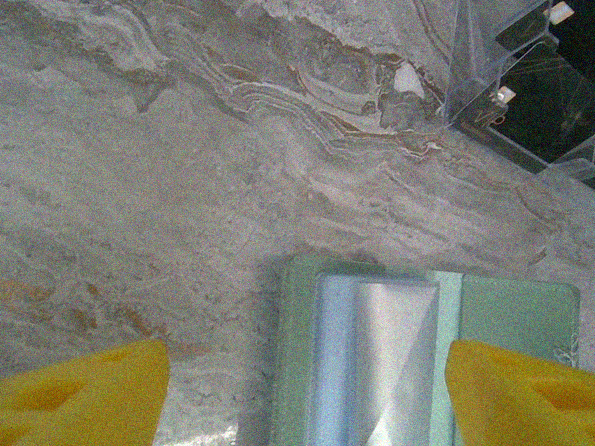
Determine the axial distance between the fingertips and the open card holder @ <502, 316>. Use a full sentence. Moving straight along its axis, the tool tip reaches the level of the open card holder @ <502, 316> after 7.1 cm.
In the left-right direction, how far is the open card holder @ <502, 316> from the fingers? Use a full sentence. The left-right offset of the open card holder @ <502, 316> with respect to the end effector is 9.5 cm to the right.
